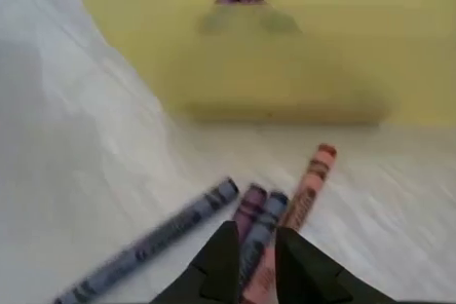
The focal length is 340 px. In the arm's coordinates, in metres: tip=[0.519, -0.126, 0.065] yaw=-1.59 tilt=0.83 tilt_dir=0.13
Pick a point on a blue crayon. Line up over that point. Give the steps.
Blue crayon: pixel (270, 211)
Spot straight below the gripper: (264, 269)
Offset right in the picture ≈ 0.004 m
Offset up in the picture ≈ 0.027 m
Picture right, in the arm's axes = (cos(yaw), sin(yaw)) = (cos(-1.59), sin(-1.59)) = (-0.019, -1.000)
Picture up, in the arm's axes = (-sin(yaw), cos(yaw)) = (1.000, -0.019)
Move = offset right · picture right + offset up · picture up = 0.004 · (-0.019, -1.000) + 0.027 · (1.000, -0.019) = (0.027, -0.005) m
Goal = tip + move = (0.519, -0.126) + (0.027, -0.005) = (0.546, -0.131) m
Length of the move = √(0.027² + (-0.005)²) = 0.027 m
Lined up before moving (within 0.02 m)? 0.027 ≥ 0.02, so no
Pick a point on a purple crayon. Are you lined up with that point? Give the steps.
Purple crayon: pixel (250, 211)
Spot straight below the gripper: (264, 269)
Offset right in the picture ≈ -0.006 m
Offset up in the picture ≈ 0.028 m
Picture right, in the arm's axes = (cos(yaw), sin(yaw)) = (cos(-1.59), sin(-1.59)) = (-0.019, -1.000)
Picture up, in the arm's axes = (-sin(yaw), cos(yaw)) = (1.000, -0.019)
Move = offset right · picture right + offset up · picture up = -0.006 · (-0.019, -1.000) + 0.028 · (1.000, -0.019) = (0.028, 0.005) m
Goal = tip + move = (0.519, -0.126) + (0.028, 0.005) = (0.547, -0.121) m
Length of the move = √(0.028² + 0.005²) = 0.028 m
Lined up (within 0.02 m)? 0.028 ≥ 0.02, so no
